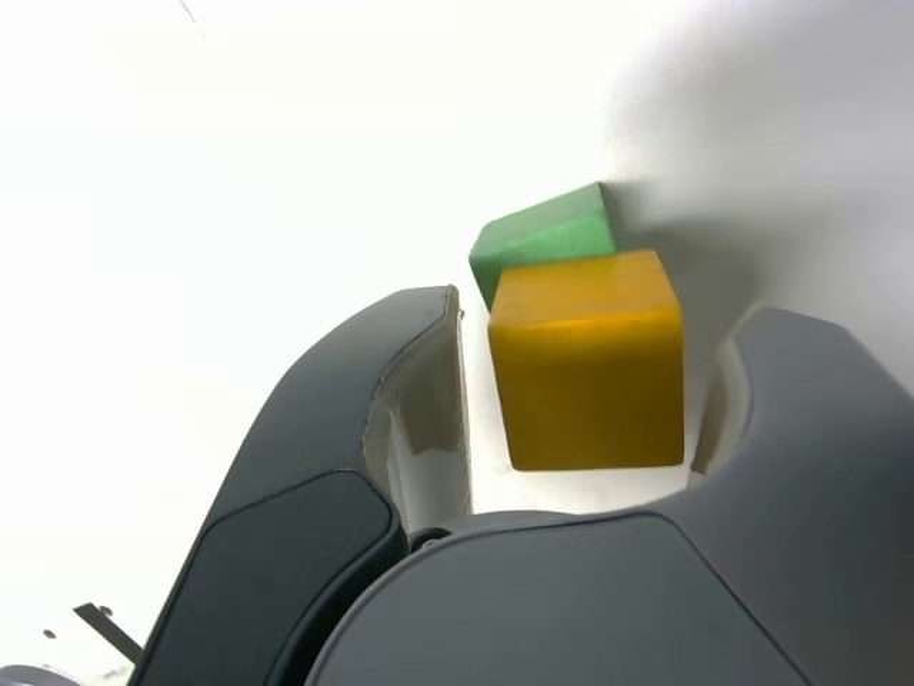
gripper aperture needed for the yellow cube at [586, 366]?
38 millimeters.
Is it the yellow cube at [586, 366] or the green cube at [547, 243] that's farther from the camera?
The green cube.
